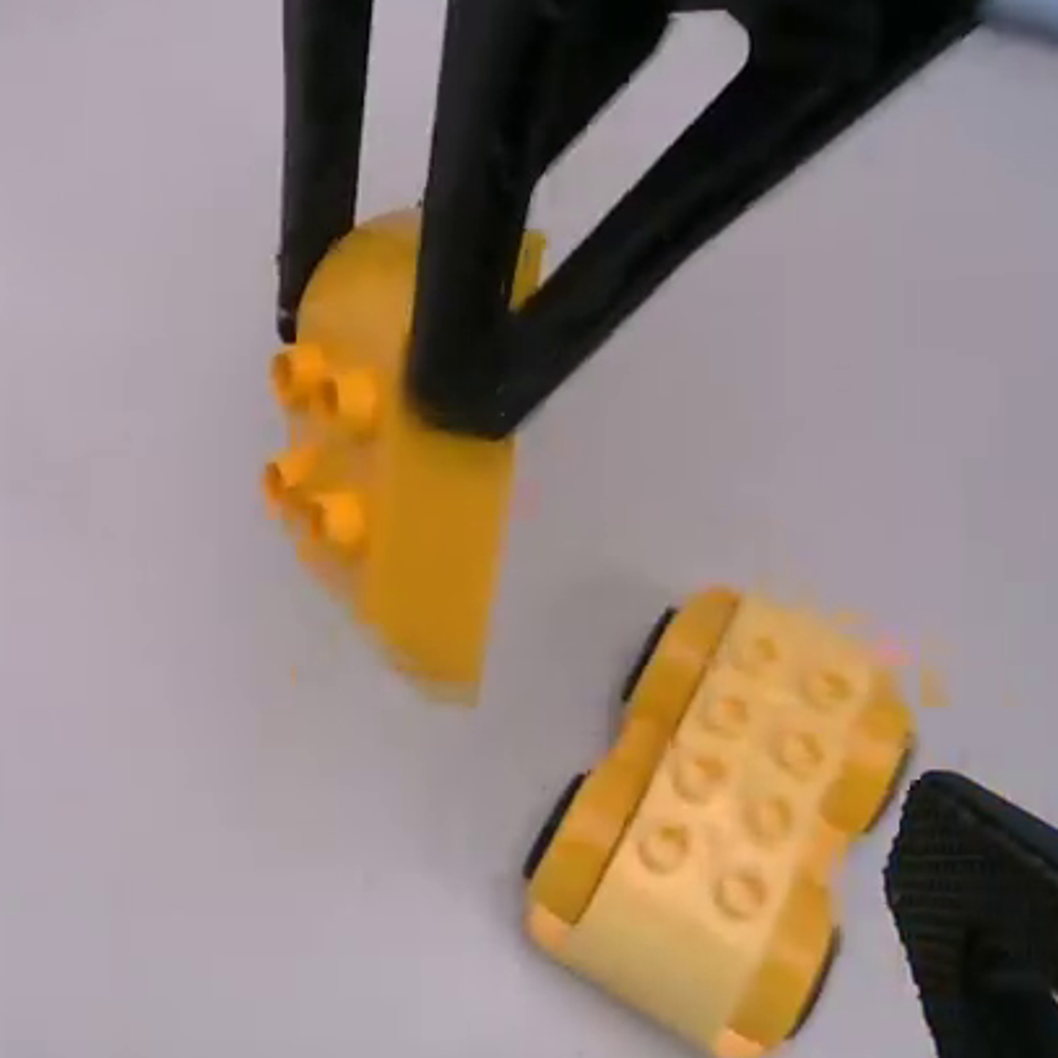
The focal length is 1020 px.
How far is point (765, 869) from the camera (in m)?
0.194
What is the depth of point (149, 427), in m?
0.307
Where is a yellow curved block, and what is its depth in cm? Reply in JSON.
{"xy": [682, 885], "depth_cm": 19.3}
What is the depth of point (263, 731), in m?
0.254
